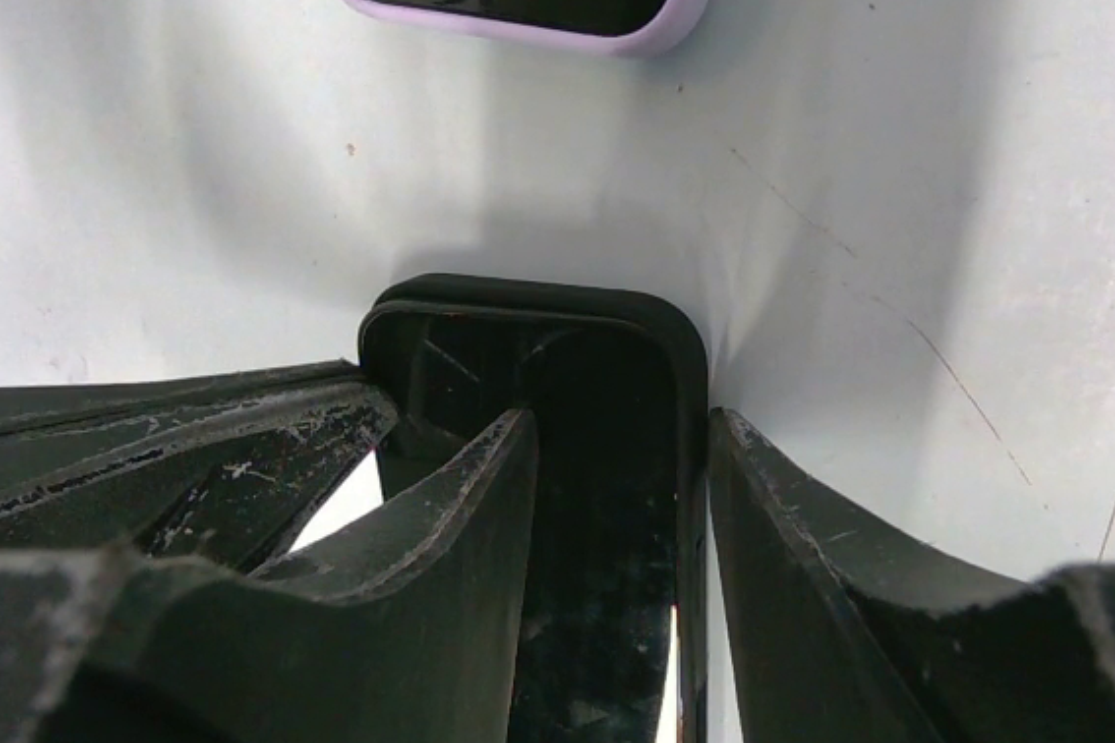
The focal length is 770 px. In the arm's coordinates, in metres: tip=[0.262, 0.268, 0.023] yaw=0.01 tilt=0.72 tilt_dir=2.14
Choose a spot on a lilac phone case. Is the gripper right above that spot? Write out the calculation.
Lilac phone case: at (681, 12)
Going straight down, the gripper lands at: (614, 413)
Gap right in the image ≈ 0.014 m
Gap up in the image ≈ 0.072 m
Image right, in the arm's axes = (cos(yaw), sin(yaw)) = (cos(0.01), sin(0.01)) = (1.000, 0.010)
Image up, in the arm's axes = (-sin(yaw), cos(yaw)) = (-0.010, 1.000)
Move = gap right · image right + gap up · image up = 0.014 · (1.000, 0.010) + 0.072 · (-0.010, 1.000) = (0.013, 0.072) m
New position = tip + move = (0.262, 0.268) + (0.013, 0.072) = (0.275, 0.340) m
Length of the move = √(0.013² + 0.072²) = 0.073 m
Lined up (within 0.02 m)? 0.073 ≥ 0.02, so no
